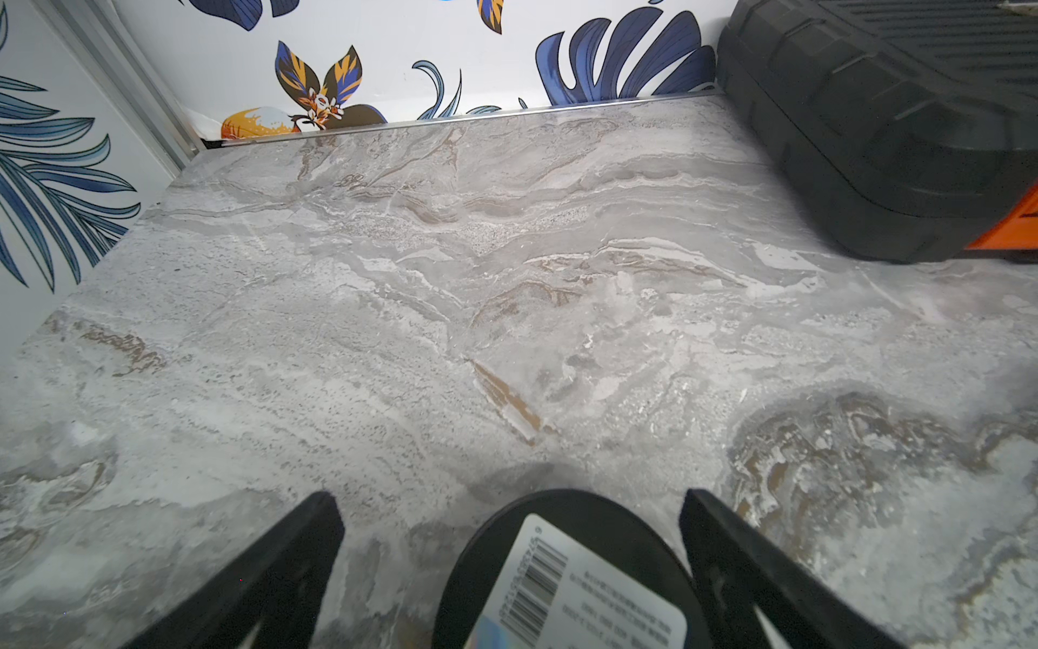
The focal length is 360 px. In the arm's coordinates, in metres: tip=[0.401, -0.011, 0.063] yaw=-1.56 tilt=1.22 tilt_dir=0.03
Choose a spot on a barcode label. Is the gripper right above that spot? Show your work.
Barcode label: pixel (524, 618)
Going straight down, the gripper lands at: (516, 544)
Gap right in the image ≈ 0.002 m
Gap up in the image ≈ -0.018 m
Image right, in the arm's axes = (cos(yaw), sin(yaw)) = (cos(-1.56), sin(-1.56)) = (0.011, -1.000)
Image up, in the arm's axes = (-sin(yaw), cos(yaw)) = (1.000, 0.011)
Move = gap right × image right + gap up × image up = 0.002 × (0.011, -1.000) + (-0.018) × (1.000, 0.011) = (-0.018, -0.002) m
New position = tip + move = (0.401, -0.011) + (-0.018, -0.002) = (0.383, -0.013) m
Length of the move = √((-0.018)² + (-0.002)²) = 0.018 m
Lined up (within 0.02 m)? 0.018 < 0.02, so yes
